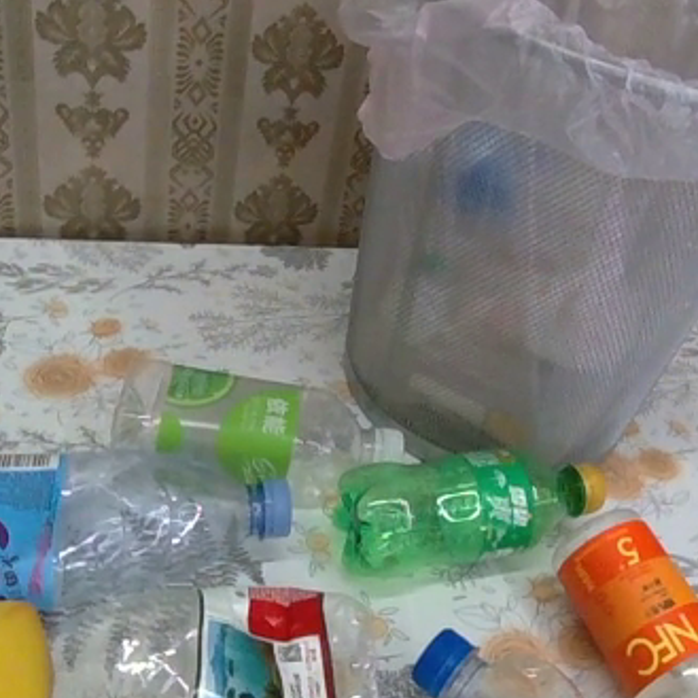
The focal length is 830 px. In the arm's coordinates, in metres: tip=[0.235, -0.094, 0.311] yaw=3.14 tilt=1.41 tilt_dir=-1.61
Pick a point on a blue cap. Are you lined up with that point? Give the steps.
Blue cap: pixel (446, 654)
Going straight down, the gripper lands: below the image
Gap right in the image ≈ 0.059 m
Gap up in the image ≈ 0.169 m
Image right, in the arm's axes = (cos(yaw), sin(yaw)) = (cos(3.14), sin(3.14)) = (-1.000, 0.002)
Image up, in the arm's axes = (-sin(yaw), cos(yaw)) = (-0.002, -1.000)
Move = gap right × image right + gap up × image up = 0.059 × (-1.000, 0.002) + 0.169 × (-0.002, -1.000) = (-0.059, -0.169) m
Goal = tip + move = (0.235, -0.094) + (-0.059, -0.169) = (0.176, -0.263) m
Distance to move = √((-0.059)² + (-0.169)²) = 0.179 m
Lined up (within 0.02 m)? 0.179 ≥ 0.02, so no
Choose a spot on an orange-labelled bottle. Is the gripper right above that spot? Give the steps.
Orange-labelled bottle: pixel (673, 660)
Going straight down, the gripper lands: below the image
Gap right in the image ≈ 0.171 m
Gap up in the image ≈ 0.177 m
Image right, in the arm's axes = (cos(yaw), sin(yaw)) = (cos(3.14), sin(3.14)) = (-1.000, 0.002)
Image up, in the arm's axes = (-sin(yaw), cos(yaw)) = (-0.002, -1.000)
Move = gap right × image right + gap up × image up = 0.171 × (-1.000, 0.002) + 0.177 × (-0.002, -1.000) = (-0.171, -0.177) m
Goal = tip + move = (0.235, -0.094) + (-0.171, -0.177) = (0.064, -0.271) m
Distance to move = √((-0.171)² + (-0.177)²) = 0.246 m
Lined up (within 0.02 m)? 0.246 ≥ 0.02, so no
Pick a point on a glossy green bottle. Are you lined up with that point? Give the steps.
Glossy green bottle: pixel (461, 510)
Going straight down, the gripper lands: below the image
Gap right in the image ≈ 0.066 m
Gap up in the image ≈ 0.251 m
Image right, in the arm's axes = (cos(yaw), sin(yaw)) = (cos(3.14), sin(3.14)) = (-1.000, 0.002)
Image up, in the arm's axes = (-sin(yaw), cos(yaw)) = (-0.002, -1.000)
Move = gap right × image right + gap up × image up = 0.066 × (-1.000, 0.002) + 0.251 × (-0.002, -1.000) = (-0.067, -0.251) m
Goal = tip + move = (0.235, -0.094) + (-0.067, -0.251) = (0.168, -0.345) m
Distance to move = √((-0.067)² + (-0.251)²) = 0.260 m
Lined up (within 0.02 m)? 0.260 ≥ 0.02, so no
